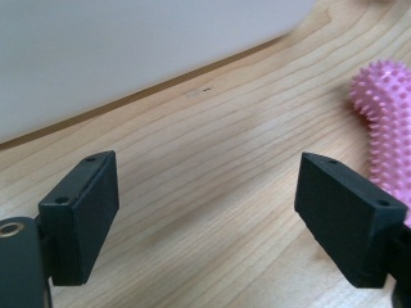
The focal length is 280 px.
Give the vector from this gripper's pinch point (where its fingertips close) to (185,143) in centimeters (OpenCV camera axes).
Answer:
(-1.1, -1.4, 3.7)

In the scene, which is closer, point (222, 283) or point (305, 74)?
point (222, 283)

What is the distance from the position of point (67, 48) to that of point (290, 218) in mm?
127

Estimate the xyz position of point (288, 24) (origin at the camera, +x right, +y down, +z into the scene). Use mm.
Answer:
(54, -84, 187)

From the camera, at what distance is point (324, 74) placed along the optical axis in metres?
0.195

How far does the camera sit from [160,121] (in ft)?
0.508

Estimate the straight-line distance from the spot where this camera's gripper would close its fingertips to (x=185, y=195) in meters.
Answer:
0.028

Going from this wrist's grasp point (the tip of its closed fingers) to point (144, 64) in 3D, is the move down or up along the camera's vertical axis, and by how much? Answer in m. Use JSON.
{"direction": "up", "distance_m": 0.053}

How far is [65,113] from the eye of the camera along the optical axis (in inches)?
5.20

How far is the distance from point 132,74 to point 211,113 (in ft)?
0.164

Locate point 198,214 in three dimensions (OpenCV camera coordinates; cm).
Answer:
(-0.4, 2.9, 13.3)

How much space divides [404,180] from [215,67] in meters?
0.118

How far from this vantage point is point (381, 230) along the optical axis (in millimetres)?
70

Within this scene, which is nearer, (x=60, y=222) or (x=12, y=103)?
(x=60, y=222)

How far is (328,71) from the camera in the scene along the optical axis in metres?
0.197

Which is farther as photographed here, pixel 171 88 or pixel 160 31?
pixel 171 88

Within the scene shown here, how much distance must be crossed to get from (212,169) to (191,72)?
67 millimetres

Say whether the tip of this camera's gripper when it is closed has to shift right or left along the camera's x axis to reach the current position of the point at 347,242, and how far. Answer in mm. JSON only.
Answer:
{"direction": "right", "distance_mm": 38}

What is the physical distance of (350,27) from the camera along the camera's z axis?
0.744ft

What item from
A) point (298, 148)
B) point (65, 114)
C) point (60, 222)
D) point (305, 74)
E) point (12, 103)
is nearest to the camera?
point (60, 222)

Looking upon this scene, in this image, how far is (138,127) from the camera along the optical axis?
0.495 ft

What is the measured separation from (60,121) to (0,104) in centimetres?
2.8

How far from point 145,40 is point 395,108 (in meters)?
0.131

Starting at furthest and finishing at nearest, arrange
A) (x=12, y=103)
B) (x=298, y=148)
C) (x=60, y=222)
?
(x=298, y=148) → (x=12, y=103) → (x=60, y=222)

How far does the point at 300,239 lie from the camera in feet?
0.445

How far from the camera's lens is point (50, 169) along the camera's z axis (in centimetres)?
13.1

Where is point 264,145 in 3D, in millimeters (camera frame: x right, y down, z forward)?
(32, -5, 158)
